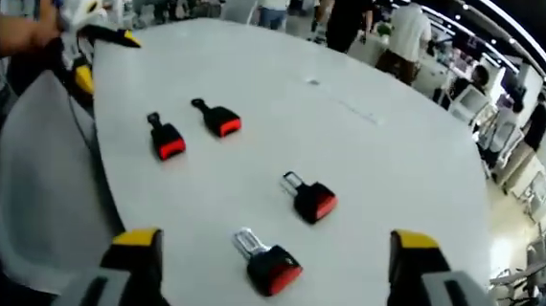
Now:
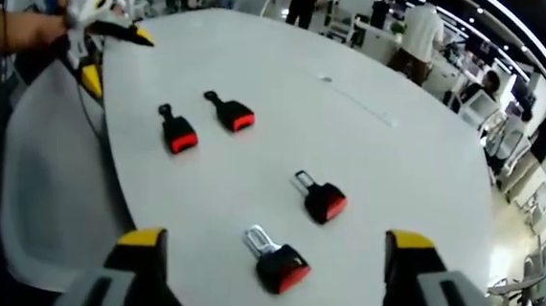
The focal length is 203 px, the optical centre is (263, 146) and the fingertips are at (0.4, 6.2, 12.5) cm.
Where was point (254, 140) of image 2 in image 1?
[241, 144]
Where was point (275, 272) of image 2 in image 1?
[266, 274]
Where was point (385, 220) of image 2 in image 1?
[378, 219]
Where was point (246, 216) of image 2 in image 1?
[236, 220]
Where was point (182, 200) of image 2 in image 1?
[172, 205]
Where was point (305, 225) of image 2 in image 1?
[295, 225]
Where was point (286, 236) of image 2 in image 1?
[276, 237]
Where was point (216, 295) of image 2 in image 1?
[209, 298]
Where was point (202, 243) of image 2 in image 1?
[193, 246]
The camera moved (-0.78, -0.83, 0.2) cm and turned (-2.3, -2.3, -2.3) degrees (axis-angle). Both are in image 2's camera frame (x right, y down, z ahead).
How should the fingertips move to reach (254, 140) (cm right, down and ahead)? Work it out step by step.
In image 1: (241, 144)
Lens distortion: small
Without the rotation = (241, 144) rotated by (2.3, 2.3, 2.3) degrees = (249, 135)
Parallax in x = 249 - 254 = -5 px, too small to triangulate
Depth ~ 36.8 cm
Right of the camera = (x - centre x) * depth / focal length = (254 - 263) * 36.8 / 203 = -1.6 cm
Down from the camera = (y - centre y) * depth / focal length = (140 - 146) * 36.8 / 203 = -1.1 cm
From the fingertips = (right, down, depth) - fingertips = (-1.6, -1.1, 36.8) - (0.4, 6.2, 12.5) = (-2.0, -7.3, 24.3) cm
If I closed now, would that point be between the fingertips? no
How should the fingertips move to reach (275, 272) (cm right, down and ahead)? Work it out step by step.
In image 1: (266, 274)
Lens distortion: too large to triangulate
Depth ~ 19.0 cm
Right of the camera ~ 1.3 cm
Down from the camera ~ 13.7 cm
From the fingertips = (right, down, depth) - fingertips = (1.3, 13.7, 19.0) - (0.4, 6.2, 12.5) = (0.9, 7.5, 6.5) cm
If I closed now, would that point be between the fingertips? no
